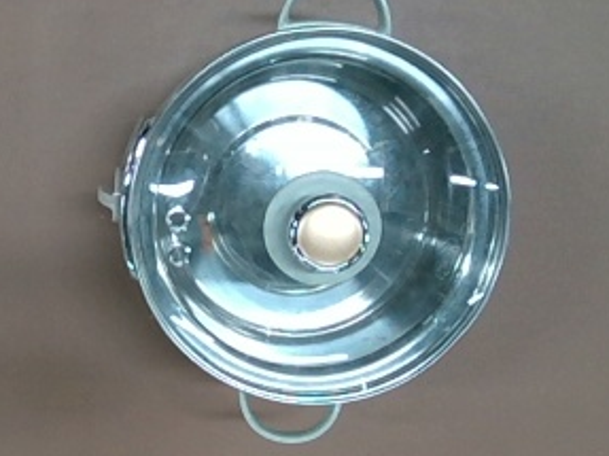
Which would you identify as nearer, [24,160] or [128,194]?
[128,194]

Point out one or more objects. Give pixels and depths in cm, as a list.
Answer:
- pot (317, 238): 48.0 cm

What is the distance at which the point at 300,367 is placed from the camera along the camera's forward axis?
56.8 cm

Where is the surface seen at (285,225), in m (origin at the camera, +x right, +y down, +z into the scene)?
(-0.013, -0.001, 0.489)

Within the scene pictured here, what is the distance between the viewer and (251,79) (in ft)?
1.791

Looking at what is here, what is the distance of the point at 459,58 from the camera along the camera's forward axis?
0.664m

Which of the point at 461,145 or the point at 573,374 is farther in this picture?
the point at 573,374

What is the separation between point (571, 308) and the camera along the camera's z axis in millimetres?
700

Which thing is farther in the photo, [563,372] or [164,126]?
[563,372]

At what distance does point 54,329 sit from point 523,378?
0.385m

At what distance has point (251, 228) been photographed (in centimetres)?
60.6

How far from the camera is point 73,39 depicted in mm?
620

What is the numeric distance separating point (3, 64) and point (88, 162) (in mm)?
99

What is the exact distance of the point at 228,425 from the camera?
673 millimetres

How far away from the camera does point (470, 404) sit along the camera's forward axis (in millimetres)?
698

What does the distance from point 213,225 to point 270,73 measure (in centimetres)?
12.1

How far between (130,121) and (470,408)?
0.362 meters

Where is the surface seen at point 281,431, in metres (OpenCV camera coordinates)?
(-0.020, 0.167, 0.672)
